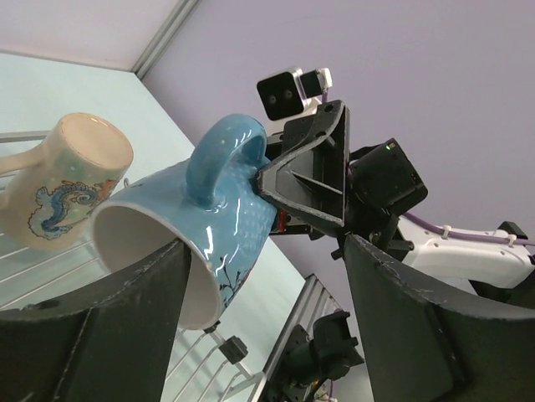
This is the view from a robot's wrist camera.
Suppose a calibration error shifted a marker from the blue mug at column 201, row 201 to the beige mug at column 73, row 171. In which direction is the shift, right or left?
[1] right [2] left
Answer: [2]
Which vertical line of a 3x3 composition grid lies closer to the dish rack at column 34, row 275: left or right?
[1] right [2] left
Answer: [2]
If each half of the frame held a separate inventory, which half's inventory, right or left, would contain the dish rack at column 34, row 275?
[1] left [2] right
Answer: [1]
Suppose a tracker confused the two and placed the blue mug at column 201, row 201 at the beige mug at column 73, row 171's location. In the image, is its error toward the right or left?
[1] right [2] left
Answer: [2]
